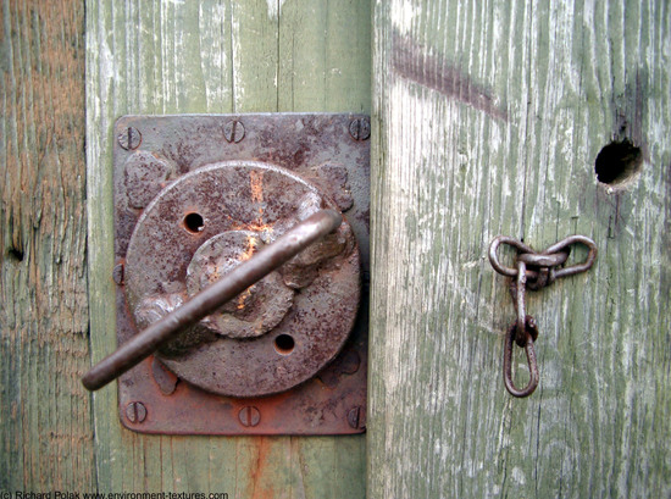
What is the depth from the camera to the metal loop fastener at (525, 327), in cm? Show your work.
Opposite edges: (518, 239), (518, 397)
Real size parallel to the image plane ≈ 7.7 cm
Size in pixels = 397 - 239 = 158 px
Focal length ≈ 710 px
Depth = focal length * real size / size in pixels = 710 * 7.7 / 158 = 34.6 cm
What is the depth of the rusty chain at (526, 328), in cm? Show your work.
Opposite edges: (516, 239), (517, 397)
Real size parallel to the image plane ≈ 7.8 cm
Size in pixels = sqrt((517 - 516)^2 + (397 - 239)^2) = 158 px
Depth = focal length * real size / size in pixels = 710 * 7.8 / 158 = 35.1 cm
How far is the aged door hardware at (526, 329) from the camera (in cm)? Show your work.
Opposite edges: (521, 241), (521, 397)
Real size parallel to the image plane ≈ 7.6 cm
Size in pixels = 397 - 241 = 156 px
Depth = focal length * real size / size in pixels = 710 * 7.6 / 156 = 34.6 cm
